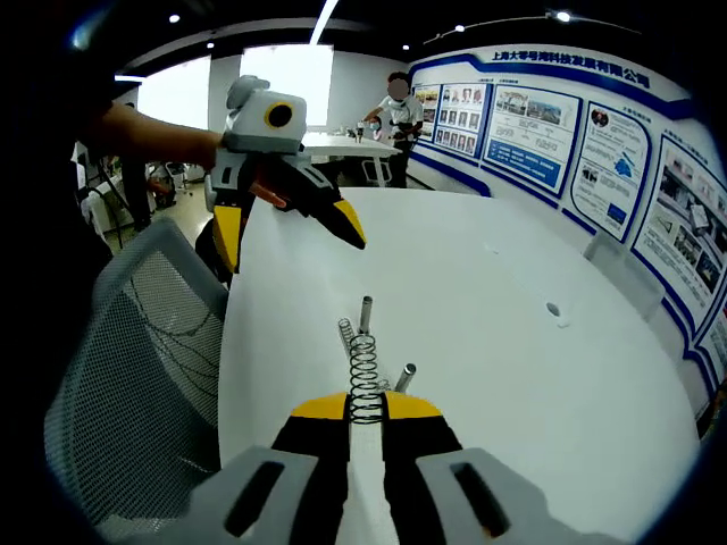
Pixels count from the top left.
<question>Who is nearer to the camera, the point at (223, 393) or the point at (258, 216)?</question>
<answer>The point at (223, 393).</answer>
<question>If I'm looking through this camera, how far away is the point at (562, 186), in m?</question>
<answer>1.50 m.</answer>
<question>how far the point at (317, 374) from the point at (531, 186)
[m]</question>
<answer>2.56 m.</answer>
